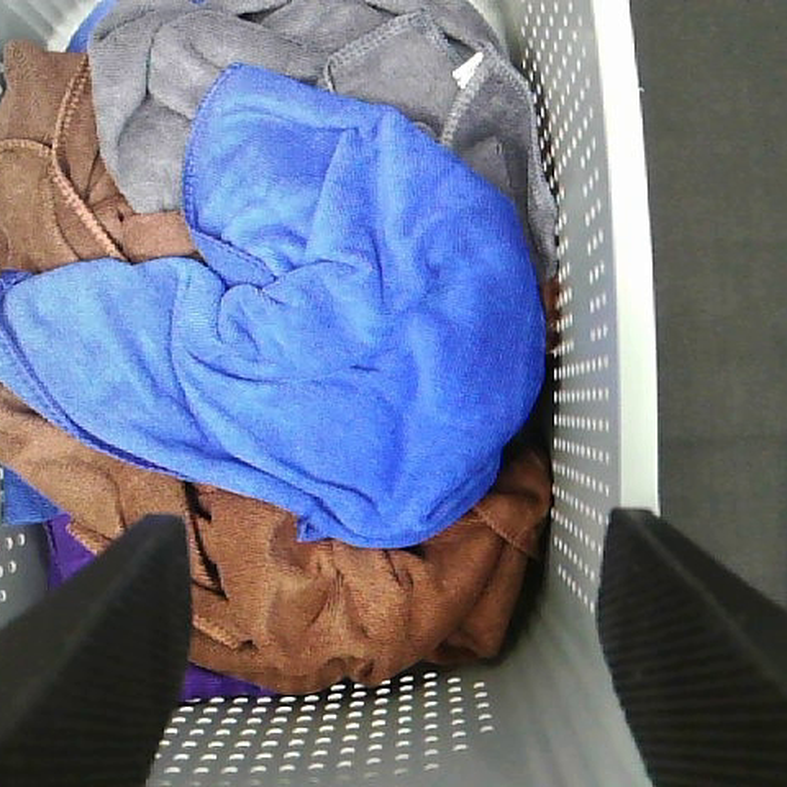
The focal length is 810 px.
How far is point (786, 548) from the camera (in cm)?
38.9
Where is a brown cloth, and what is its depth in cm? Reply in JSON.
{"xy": [294, 615], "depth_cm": 32.7}
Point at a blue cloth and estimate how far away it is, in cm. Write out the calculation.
Location: (341, 373)
Endpoints: (189, 477), (375, 105)
Size in pixels = sqrt((375 - 189)^2 + (477 - 105)^2) = 416 px
True size: about 17.1 cm
Depth = focal length * true size / size in pixels = 810 * 17.1 / 416 = 33.3 cm
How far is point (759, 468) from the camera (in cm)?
39.2
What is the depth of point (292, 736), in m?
0.31
